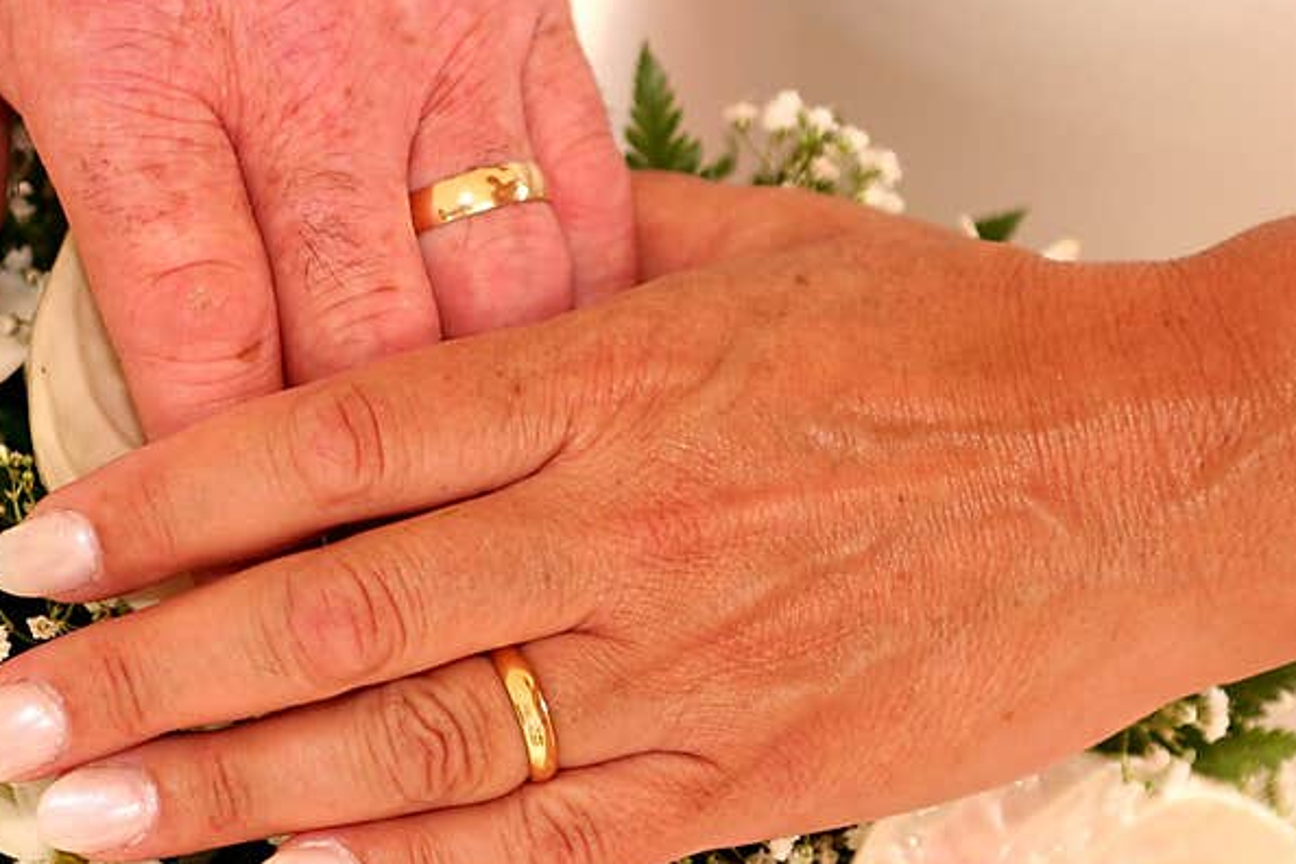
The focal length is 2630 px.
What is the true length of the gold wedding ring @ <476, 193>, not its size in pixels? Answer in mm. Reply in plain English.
It's 21 mm long.
